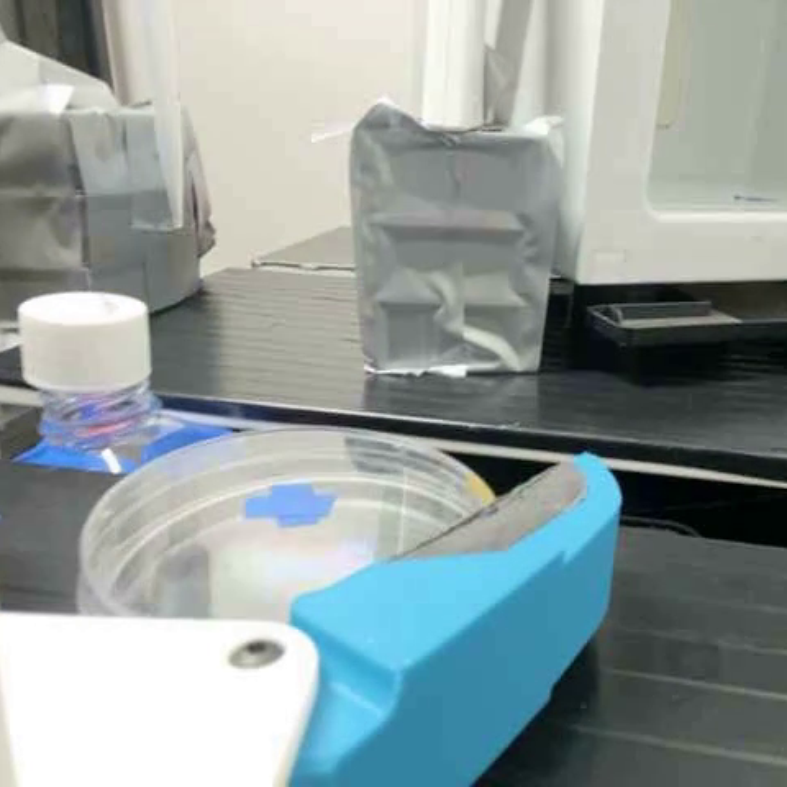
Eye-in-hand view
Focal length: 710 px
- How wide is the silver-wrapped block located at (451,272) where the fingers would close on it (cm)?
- 9 cm
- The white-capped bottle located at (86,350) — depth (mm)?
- 245 mm
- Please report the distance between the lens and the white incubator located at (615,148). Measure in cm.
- 33 cm
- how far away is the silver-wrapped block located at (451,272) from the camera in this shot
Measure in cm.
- 33 cm
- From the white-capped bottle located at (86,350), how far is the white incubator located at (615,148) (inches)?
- 9 in
